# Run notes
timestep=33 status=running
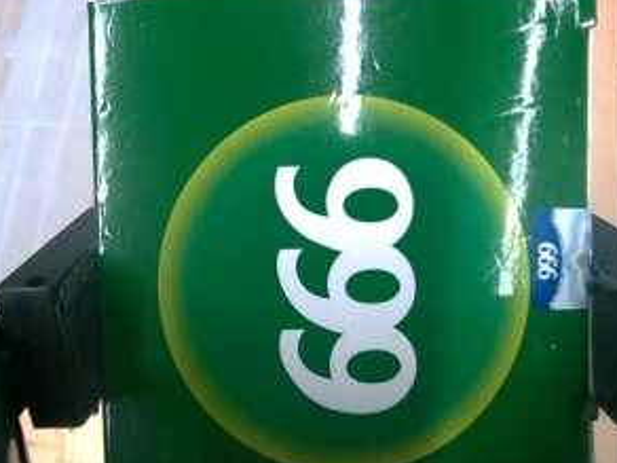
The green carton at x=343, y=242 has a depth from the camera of 7.2 centimeters.
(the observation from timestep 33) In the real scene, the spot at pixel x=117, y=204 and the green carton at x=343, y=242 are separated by 3.7 centimeters, point to point.
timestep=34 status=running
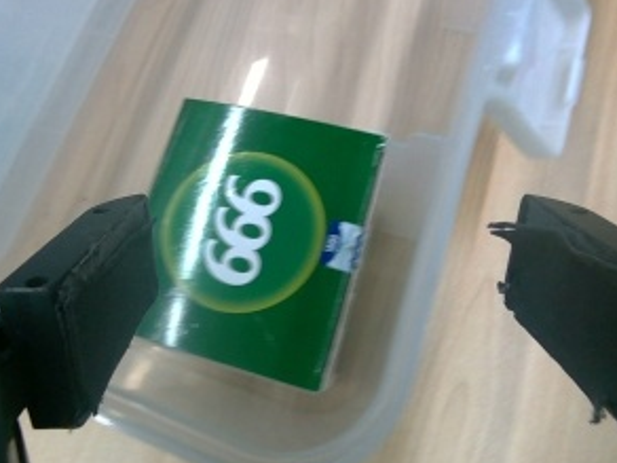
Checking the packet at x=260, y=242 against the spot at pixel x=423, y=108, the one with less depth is the packet at x=260, y=242.
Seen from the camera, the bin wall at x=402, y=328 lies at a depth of 21.1 centimeters.
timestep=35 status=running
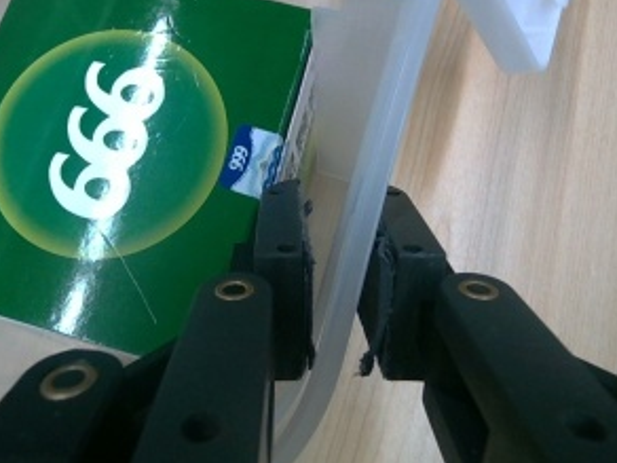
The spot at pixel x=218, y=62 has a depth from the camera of 10.6 centimeters.
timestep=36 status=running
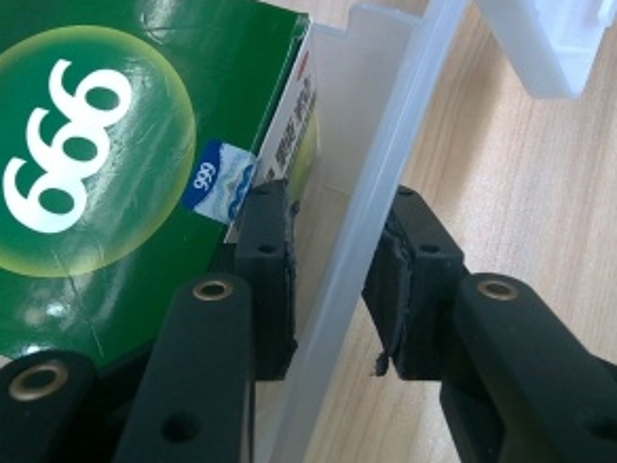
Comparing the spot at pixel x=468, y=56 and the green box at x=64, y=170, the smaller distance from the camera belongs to the green box at x=64, y=170.
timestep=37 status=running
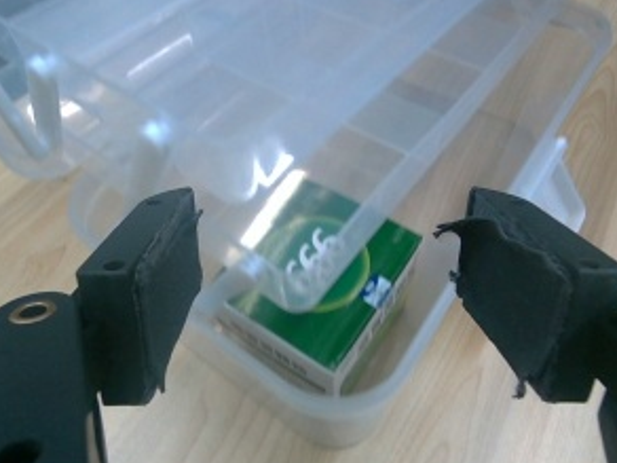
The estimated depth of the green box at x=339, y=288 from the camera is 22.1 centimeters.
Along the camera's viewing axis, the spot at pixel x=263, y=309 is 21.6 centimeters out.
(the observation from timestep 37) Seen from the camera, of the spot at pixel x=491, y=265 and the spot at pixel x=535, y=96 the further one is the spot at pixel x=535, y=96.
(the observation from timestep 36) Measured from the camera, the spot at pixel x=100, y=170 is 9.1 centimeters away.
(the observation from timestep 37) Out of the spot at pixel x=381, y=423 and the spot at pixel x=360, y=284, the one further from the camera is the spot at pixel x=381, y=423.
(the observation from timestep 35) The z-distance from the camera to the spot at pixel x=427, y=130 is 18.6 centimeters.
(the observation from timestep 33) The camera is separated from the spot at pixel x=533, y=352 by 7.5 centimeters.
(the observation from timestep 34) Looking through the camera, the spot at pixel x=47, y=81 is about 27.3 centimeters away.
